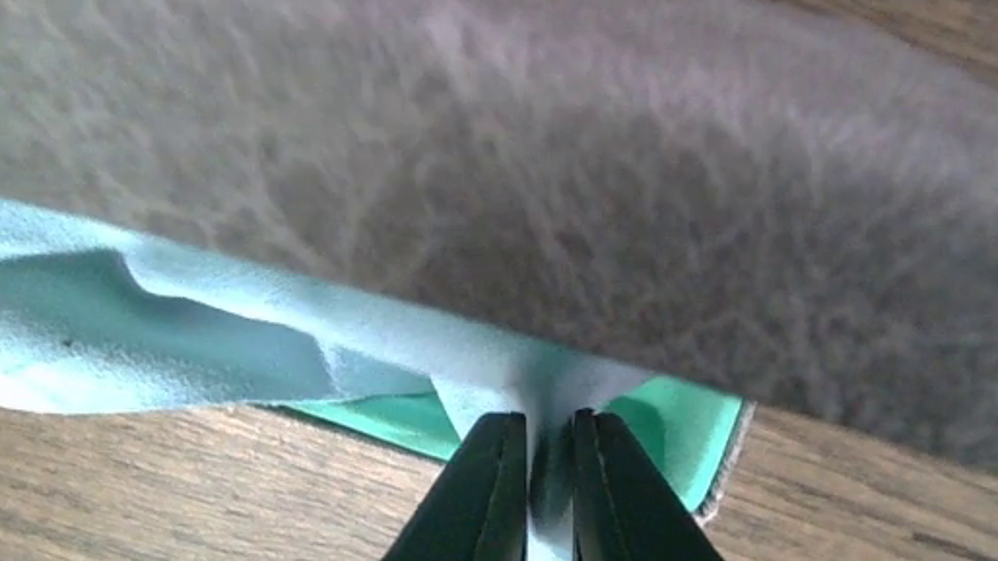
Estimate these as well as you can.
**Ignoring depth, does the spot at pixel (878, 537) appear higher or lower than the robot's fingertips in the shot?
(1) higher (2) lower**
2

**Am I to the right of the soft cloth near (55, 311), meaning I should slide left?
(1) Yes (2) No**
1

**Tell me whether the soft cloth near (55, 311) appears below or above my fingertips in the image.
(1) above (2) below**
1

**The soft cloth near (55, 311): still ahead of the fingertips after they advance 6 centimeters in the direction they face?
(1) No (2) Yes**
1

